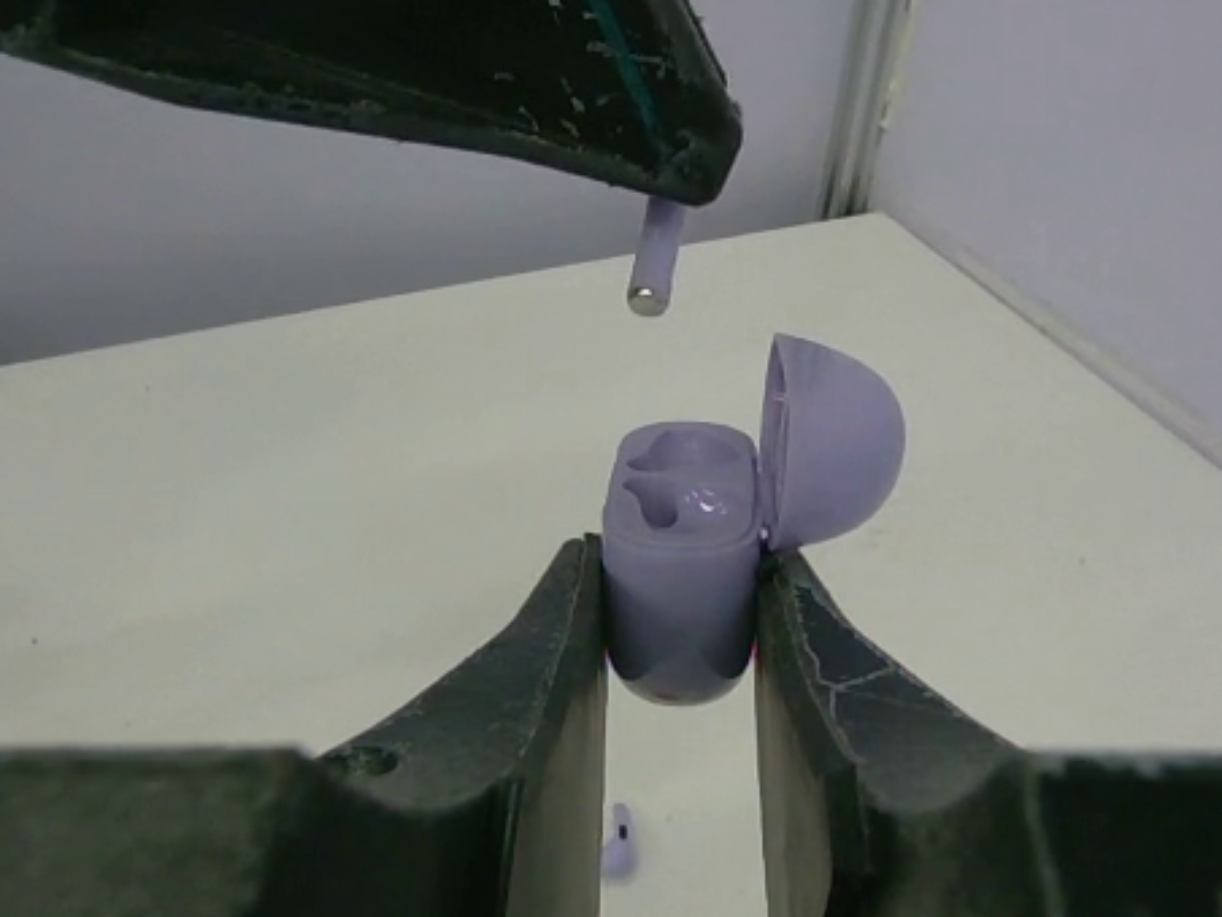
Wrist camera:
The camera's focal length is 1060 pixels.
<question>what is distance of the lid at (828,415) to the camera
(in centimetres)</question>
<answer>~12.9 cm.</answer>
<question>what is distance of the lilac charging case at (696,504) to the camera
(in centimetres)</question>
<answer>~13.5 cm.</answer>
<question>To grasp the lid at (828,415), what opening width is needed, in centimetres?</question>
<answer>~1.8 cm.</answer>
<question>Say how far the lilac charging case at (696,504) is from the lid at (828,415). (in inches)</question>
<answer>~0.8 in.</answer>
